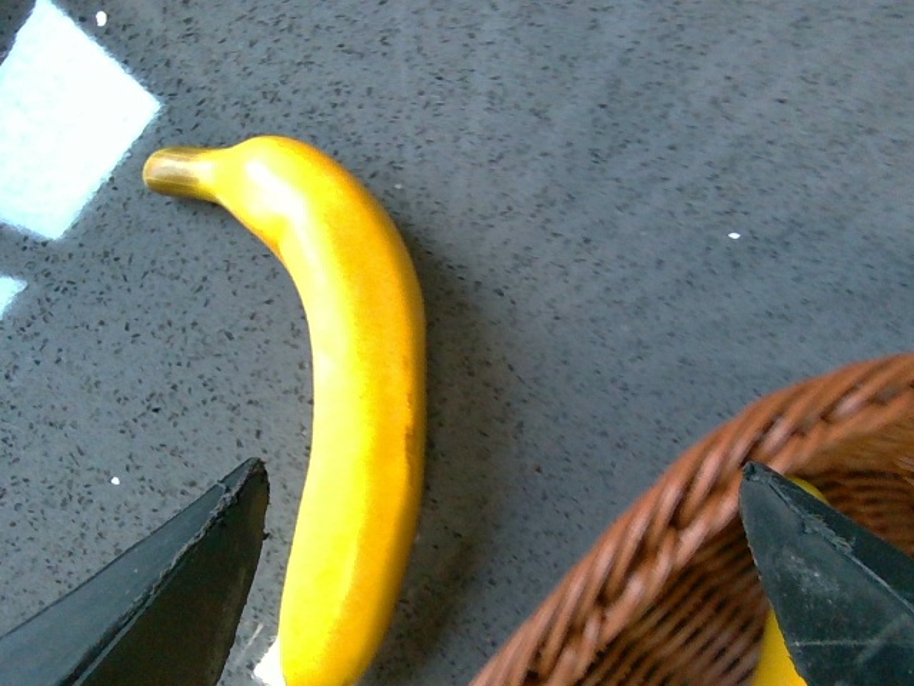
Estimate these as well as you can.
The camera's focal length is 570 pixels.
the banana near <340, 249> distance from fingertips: 92 millimetres.
